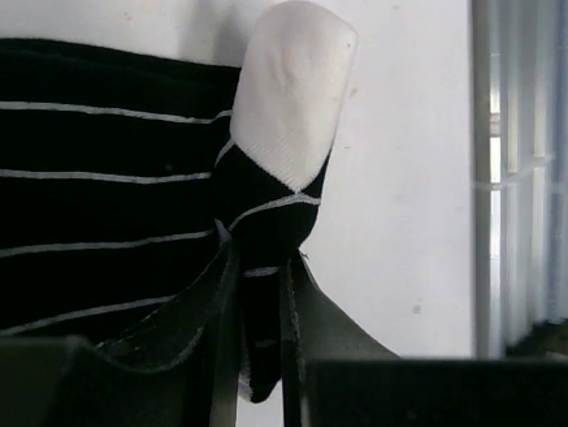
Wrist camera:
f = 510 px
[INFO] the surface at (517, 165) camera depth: 26.3 cm
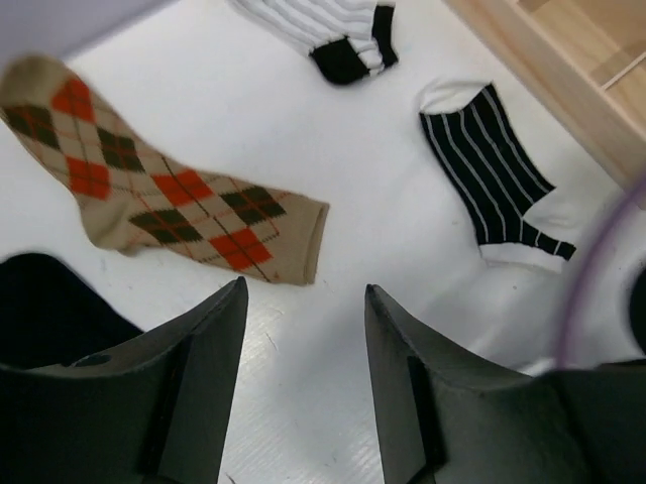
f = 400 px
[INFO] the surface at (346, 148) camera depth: 36.2 cm
